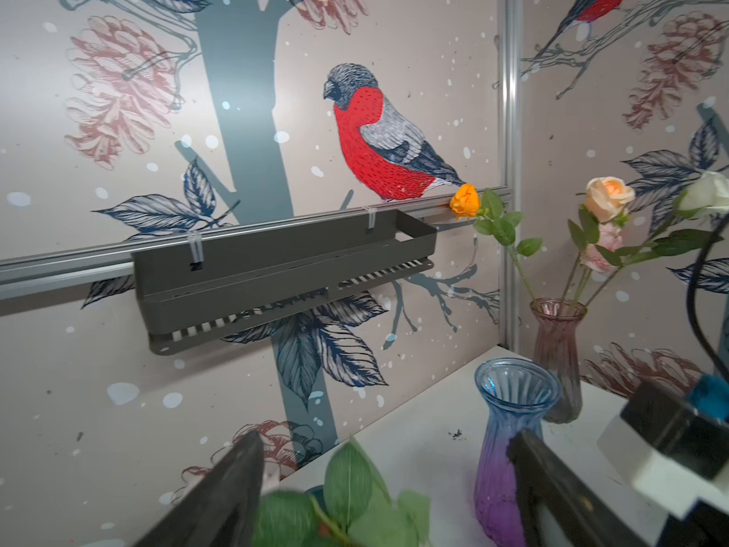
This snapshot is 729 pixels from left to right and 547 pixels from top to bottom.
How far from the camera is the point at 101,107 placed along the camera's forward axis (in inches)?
15.59

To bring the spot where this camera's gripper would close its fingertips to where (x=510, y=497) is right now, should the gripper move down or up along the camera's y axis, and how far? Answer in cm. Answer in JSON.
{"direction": "down", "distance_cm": 21.8}

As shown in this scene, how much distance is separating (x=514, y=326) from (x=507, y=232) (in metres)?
0.40

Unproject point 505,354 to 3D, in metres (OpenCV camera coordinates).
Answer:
(0.393, 0.210, 0.831)

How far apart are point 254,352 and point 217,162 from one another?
0.29 metres

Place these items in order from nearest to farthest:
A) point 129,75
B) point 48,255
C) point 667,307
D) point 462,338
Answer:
1. point 48,255
2. point 129,75
3. point 667,307
4. point 462,338

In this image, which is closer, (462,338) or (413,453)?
(413,453)

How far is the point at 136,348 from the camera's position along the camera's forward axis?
1.483 ft

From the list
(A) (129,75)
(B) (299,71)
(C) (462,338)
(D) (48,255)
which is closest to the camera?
(D) (48,255)

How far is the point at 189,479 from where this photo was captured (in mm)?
509

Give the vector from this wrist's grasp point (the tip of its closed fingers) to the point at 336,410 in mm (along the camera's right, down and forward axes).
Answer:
(-61, 213, 544)

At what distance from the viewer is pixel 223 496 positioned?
0.246 feet

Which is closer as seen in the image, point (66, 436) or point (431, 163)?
point (66, 436)

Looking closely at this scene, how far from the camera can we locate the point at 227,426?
53.1cm

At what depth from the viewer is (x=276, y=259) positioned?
1.586 feet

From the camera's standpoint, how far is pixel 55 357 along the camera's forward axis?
408mm

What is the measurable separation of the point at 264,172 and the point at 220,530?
495 millimetres

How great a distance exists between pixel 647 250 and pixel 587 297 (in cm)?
29.3

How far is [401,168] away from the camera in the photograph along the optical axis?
0.64 metres

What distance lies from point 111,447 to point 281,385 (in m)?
0.23

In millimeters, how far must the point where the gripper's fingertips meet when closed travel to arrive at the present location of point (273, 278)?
287

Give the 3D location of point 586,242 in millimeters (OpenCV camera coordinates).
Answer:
(322, -42, 422)

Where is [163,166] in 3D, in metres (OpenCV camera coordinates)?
(-0.271, -0.137, 0.437)

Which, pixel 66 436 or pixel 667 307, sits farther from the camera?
pixel 667 307

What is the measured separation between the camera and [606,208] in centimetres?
36.6

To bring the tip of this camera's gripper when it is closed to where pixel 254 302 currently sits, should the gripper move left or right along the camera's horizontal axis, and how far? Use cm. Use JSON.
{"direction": "left", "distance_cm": 12.8}

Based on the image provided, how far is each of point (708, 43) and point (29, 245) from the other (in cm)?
98.3
